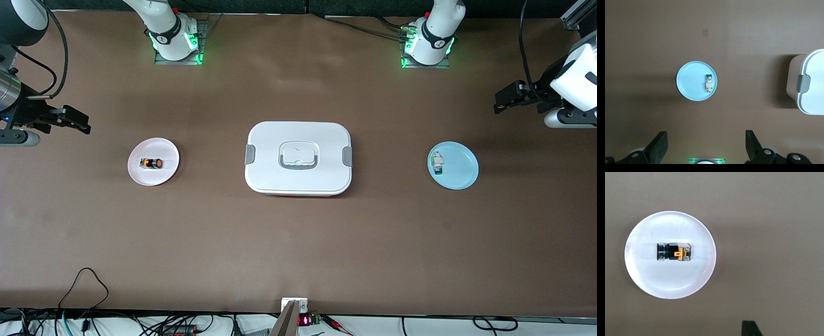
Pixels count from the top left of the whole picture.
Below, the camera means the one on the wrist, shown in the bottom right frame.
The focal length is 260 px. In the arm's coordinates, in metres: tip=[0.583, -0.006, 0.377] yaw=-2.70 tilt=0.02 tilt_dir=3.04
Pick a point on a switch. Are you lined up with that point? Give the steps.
Switch: at (674, 252)
Where the gripper would land: (675, 238)
Error right in the image ≈ -0.001 m
Error up in the image ≈ -0.028 m
Image right, in the arm's axes = (cos(yaw), sin(yaw)) = (cos(-2.70), sin(-2.70)) = (-0.904, -0.427)
Image up, in the arm's axes = (-sin(yaw), cos(yaw)) = (0.427, -0.904)
Move = error right × image right + error up × image up = -0.001 × (-0.904, -0.427) + (-0.028) × (0.427, -0.904) = (-0.011, 0.026) m
Goal = tip + move = (0.583, -0.006) + (-0.011, 0.026) = (0.572, 0.020) m
Distance to move = √((-0.011)² + 0.026²) = 0.028 m
Lined up (within 0.02 m)? 0.028 ≥ 0.02, so no
